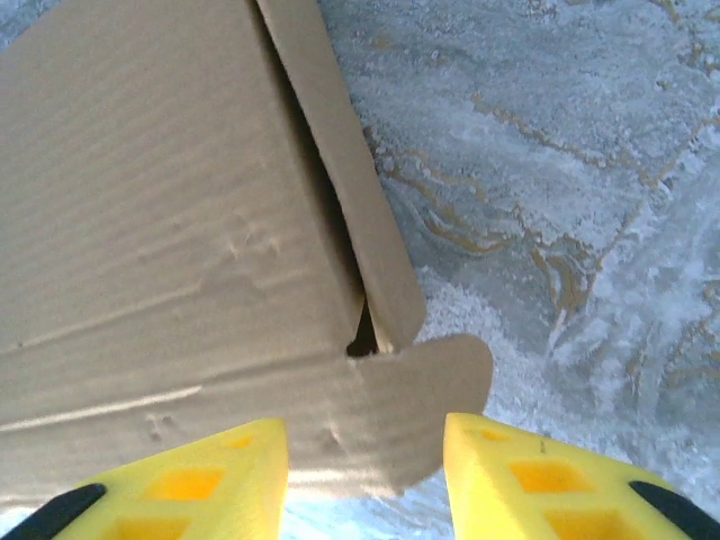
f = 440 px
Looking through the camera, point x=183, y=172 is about 16.3 cm away.
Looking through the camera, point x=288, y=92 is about 14.2 cm away.
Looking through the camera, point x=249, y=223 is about 15.4 cm away.
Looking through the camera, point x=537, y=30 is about 15.9 cm away.
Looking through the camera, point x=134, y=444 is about 18.9 cm away.
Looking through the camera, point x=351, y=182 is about 15.1 cm away.
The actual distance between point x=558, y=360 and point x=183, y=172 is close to 16.7 cm.
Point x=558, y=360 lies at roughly 18.2 cm from the camera.
